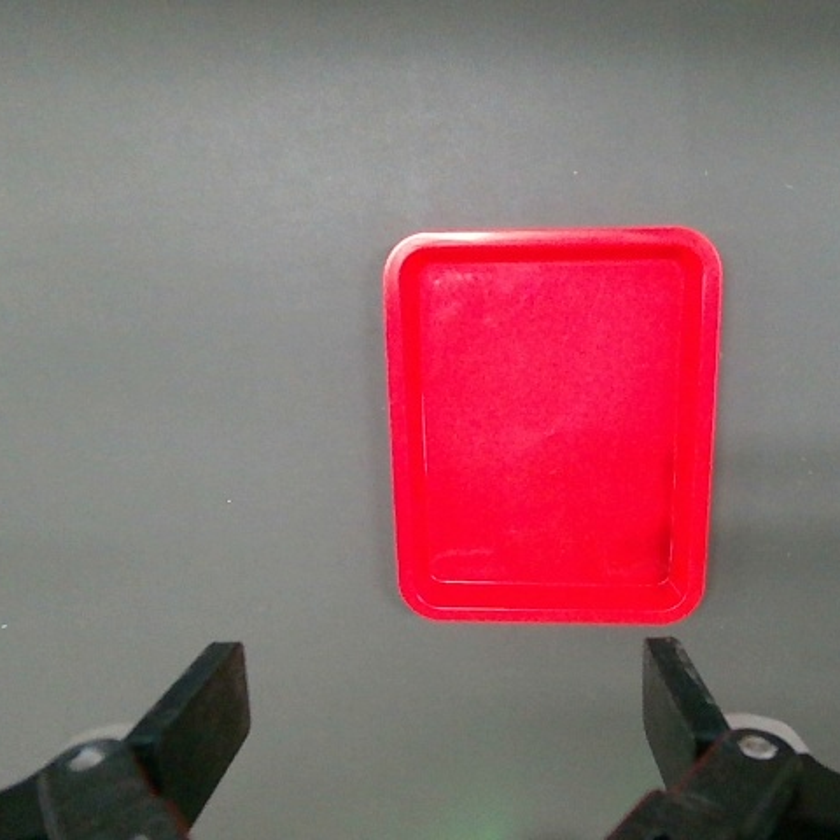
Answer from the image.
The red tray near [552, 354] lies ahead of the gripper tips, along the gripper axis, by 16.4 in.
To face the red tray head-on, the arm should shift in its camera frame up.
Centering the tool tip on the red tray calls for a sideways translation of 2.4 in to the right.
